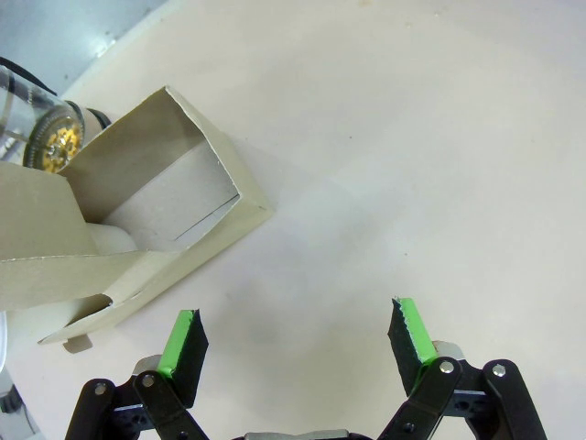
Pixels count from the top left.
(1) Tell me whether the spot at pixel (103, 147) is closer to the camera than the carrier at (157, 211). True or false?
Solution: true
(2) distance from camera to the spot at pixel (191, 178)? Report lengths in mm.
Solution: 257 mm
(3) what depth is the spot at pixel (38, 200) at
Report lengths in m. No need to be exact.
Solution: 0.13 m
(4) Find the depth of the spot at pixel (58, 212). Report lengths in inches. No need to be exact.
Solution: 6 in
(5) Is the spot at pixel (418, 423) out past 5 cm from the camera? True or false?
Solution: true
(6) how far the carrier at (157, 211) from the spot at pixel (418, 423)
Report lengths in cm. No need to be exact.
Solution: 25 cm
